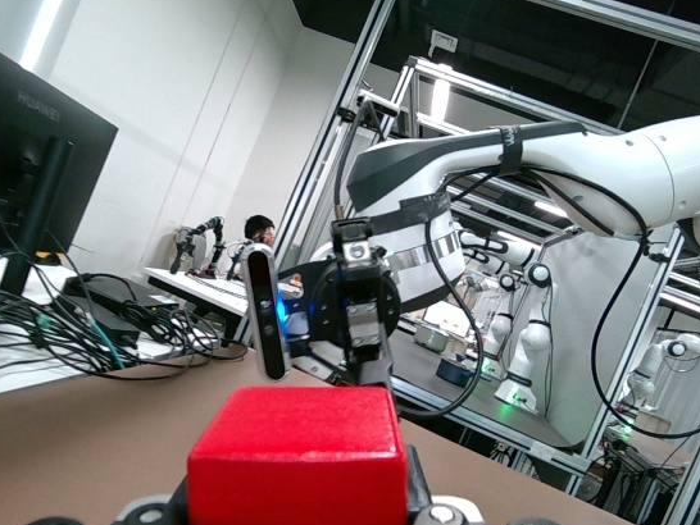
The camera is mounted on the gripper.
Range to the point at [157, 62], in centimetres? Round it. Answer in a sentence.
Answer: From where the picture was taken, the point at [157, 62] is about 343 cm away.
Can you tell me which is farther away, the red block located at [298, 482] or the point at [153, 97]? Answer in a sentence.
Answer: Depth comparison of the red block located at [298, 482] and the point at [153, 97]: the farther is the point at [153, 97].
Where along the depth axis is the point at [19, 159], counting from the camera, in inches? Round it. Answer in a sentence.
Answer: The point at [19, 159] is at a depth of 35 in.
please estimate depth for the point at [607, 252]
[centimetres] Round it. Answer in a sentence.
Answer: From where the picture was taken, the point at [607, 252] is about 241 cm away.
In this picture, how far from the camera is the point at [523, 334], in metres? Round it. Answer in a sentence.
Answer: Looking through the camera, the point at [523, 334] is about 2.37 m away.
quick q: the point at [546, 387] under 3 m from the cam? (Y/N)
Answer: Y
